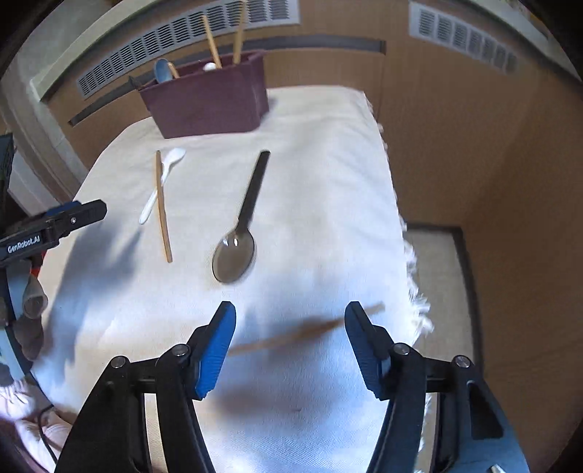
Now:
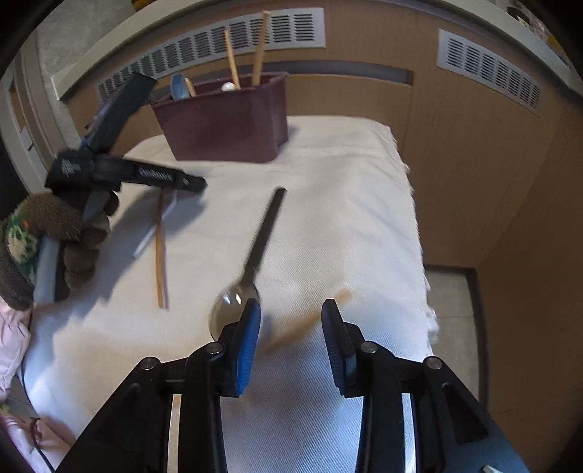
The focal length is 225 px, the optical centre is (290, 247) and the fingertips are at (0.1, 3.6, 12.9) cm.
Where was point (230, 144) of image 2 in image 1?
[216, 119]
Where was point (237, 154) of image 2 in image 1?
[223, 126]
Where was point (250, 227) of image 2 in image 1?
[240, 186]
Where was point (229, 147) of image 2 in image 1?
[214, 121]
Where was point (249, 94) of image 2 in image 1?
[230, 72]
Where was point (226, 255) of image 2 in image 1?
[221, 210]
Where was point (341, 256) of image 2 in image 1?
[324, 201]
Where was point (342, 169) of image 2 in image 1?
[320, 132]
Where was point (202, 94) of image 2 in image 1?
[185, 75]
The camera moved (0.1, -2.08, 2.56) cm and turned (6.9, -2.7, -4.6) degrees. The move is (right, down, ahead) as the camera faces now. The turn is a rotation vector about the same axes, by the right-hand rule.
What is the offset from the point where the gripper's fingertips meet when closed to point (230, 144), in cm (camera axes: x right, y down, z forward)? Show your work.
Same point in image 1: (216, 119)
Lens distortion: too large to triangulate
Estimated depth ≈ 25.8 cm
Right of the camera ≈ -7.6 cm
Down from the camera ≈ -13.0 cm
From the fingertips = (right, down, depth) - fingertips = (-7.6, -13.0, 25.8) - (0.1, 3.6, 12.9) = (-7.7, -16.6, 12.9) cm
If I closed now, would that point be between the fingertips? no
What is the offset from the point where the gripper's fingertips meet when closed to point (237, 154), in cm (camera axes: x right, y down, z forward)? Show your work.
Same point in image 1: (223, 126)
Lens distortion: too large to triangulate
Estimated depth ≈ 26.9 cm
Right of the camera ≈ -6.8 cm
Down from the camera ≈ -12.1 cm
From the fingertips = (right, down, depth) - fingertips = (-6.8, -12.1, 26.9) - (0.1, 3.6, 12.9) = (-6.9, -15.7, 14.0) cm
If I closed now, would that point be between the fingertips? no
